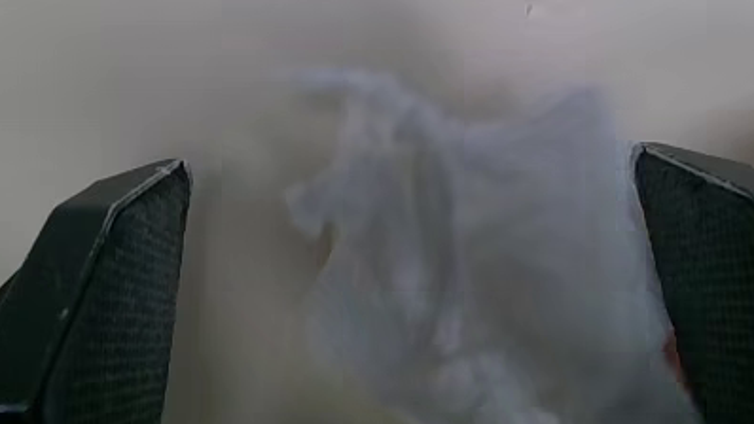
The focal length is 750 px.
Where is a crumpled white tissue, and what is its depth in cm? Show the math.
Pixel: (485, 271)
Edge pixels: (314, 336), (647, 246)
Apparent size = √((647 - 314)² + (336 - 246)²) = 345 px
Physical size ≈ 4.5 cm
Depth = focal length · physical size / apparent size = 750 · 4.5 / 345 = 9.8 cm
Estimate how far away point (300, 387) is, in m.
0.102
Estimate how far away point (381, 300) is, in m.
0.097
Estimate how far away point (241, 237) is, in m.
0.110
